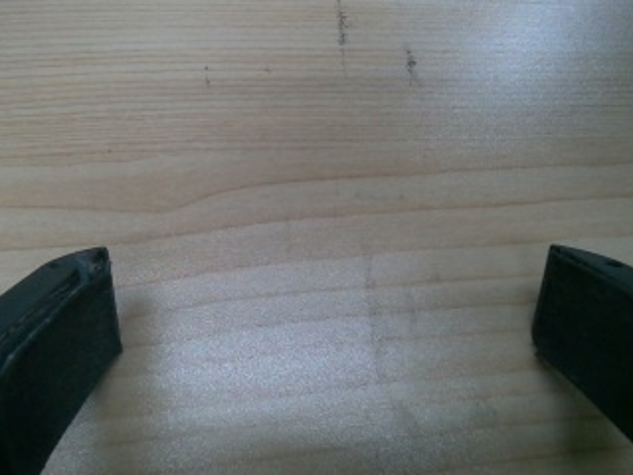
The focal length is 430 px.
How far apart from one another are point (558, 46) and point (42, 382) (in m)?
0.192

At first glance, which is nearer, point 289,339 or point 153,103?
point 289,339

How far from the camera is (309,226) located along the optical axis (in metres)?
0.126

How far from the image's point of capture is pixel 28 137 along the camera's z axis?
0.435ft

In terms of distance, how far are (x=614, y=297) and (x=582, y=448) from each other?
0.180 feet

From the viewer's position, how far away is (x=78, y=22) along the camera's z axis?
0.157 metres

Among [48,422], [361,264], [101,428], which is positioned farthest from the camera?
[361,264]

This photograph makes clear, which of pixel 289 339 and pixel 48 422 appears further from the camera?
pixel 289 339

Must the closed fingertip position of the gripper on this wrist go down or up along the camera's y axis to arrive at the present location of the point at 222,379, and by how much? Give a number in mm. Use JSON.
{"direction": "down", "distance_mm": 28}

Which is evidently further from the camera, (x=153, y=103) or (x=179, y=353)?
(x=153, y=103)

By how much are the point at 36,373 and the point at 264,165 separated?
3.46 inches

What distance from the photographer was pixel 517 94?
0.506 feet

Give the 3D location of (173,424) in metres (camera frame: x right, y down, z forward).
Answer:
(-0.034, 0.045, 0.100)

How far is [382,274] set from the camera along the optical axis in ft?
0.397

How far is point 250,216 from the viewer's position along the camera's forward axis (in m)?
0.126

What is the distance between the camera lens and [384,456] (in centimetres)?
10.1

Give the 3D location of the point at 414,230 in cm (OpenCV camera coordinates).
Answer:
(2.8, -0.2, 12.8)

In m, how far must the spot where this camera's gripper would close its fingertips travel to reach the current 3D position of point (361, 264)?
0.015

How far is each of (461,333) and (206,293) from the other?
68mm

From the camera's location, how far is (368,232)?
12.7cm

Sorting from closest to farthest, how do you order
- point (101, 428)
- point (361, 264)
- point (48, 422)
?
1. point (48, 422)
2. point (101, 428)
3. point (361, 264)

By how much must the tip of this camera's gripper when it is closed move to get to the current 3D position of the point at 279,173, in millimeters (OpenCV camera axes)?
(-11, -28, 19)

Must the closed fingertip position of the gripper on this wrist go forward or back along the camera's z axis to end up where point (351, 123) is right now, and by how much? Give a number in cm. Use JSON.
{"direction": "forward", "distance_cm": 3.0}

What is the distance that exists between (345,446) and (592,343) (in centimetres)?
5.6

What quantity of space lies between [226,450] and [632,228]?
0.129m

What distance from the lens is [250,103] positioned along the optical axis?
0.474 ft

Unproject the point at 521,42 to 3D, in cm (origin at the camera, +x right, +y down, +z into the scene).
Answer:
(7.6, -7.2, 16.6)
